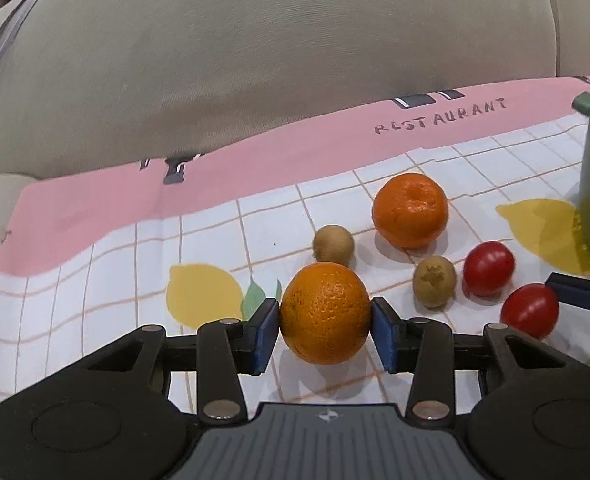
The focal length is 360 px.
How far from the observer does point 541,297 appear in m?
0.14

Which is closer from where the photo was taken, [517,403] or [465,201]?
[517,403]

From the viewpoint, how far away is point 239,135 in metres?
0.38

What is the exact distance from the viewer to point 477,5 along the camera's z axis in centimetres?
34.0

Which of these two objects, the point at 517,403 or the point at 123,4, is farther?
the point at 123,4

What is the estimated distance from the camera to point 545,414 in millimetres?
49

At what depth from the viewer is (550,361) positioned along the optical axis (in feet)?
0.22

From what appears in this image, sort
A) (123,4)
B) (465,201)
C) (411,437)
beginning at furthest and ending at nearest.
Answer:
1. (123,4)
2. (465,201)
3. (411,437)

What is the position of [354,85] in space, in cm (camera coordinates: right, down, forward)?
(6.6, -17.5, 37.3)

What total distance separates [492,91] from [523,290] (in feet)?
1.05

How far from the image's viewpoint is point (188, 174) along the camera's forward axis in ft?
1.01

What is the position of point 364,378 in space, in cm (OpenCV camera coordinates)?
(3.4, 7.0, 16.9)

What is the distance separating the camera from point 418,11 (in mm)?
340

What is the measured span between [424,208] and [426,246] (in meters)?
0.03

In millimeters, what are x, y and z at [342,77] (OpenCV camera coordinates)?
(51, -182, 368)

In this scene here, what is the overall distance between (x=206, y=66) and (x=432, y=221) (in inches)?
11.40

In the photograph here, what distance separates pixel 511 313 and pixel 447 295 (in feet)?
0.14

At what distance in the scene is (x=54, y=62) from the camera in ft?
1.02

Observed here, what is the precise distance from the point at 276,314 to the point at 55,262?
0.26 m

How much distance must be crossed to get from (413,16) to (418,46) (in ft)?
0.12

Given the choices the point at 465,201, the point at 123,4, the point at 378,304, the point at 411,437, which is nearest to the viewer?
the point at 411,437

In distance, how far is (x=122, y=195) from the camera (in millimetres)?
319
